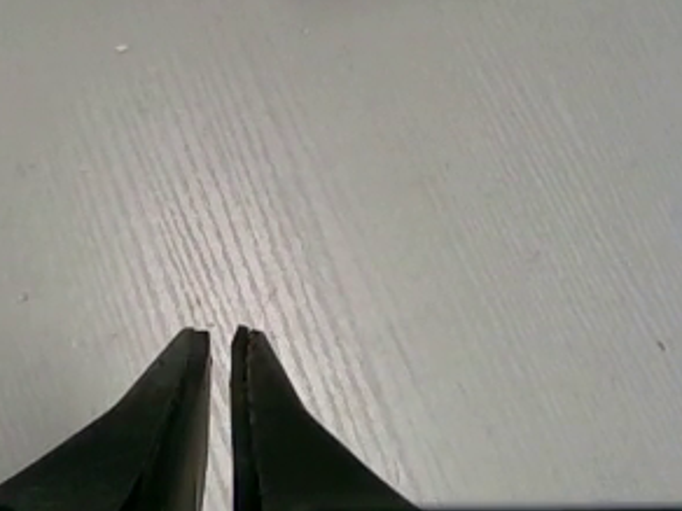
Say how far the spot at 31,278 is from the spot at 5,89. Measure in centimeters. Answer: 6.4 cm
How far apart, point to point, are the spot at 493,199 and the spot at 430,404 in centimeters? Answer: 7.4 cm
Is the spot at 664,421 nearer than 70 cm to the camera or not? True or false? Answer: true
Let me know whether the spot at 430,404 is farther from the camera than 20 cm. True or false? Answer: true
If I'm looking through this camera, how far away is the spot at 493,199 in centimeters? Answer: 31.9 cm
How big is the depth gap between the spot at 31,278 and the spot at 134,509 in centimeters? Answer: 20.0 cm
The spot at 5,89 is how far from the camera in centimeters? Answer: 28.9 cm
